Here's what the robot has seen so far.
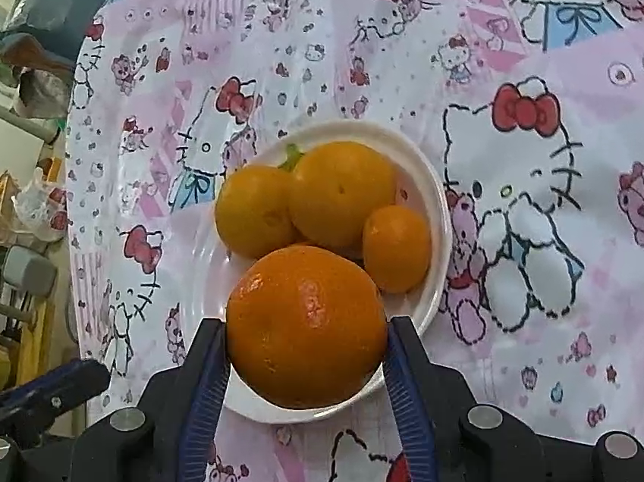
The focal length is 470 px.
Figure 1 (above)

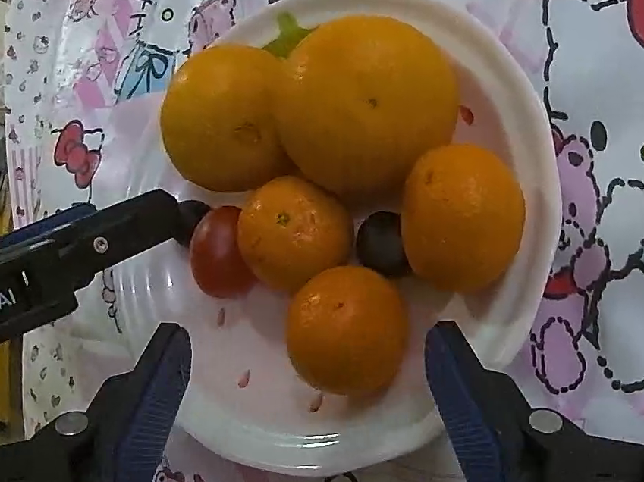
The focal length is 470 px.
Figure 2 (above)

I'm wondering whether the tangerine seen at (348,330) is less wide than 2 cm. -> no
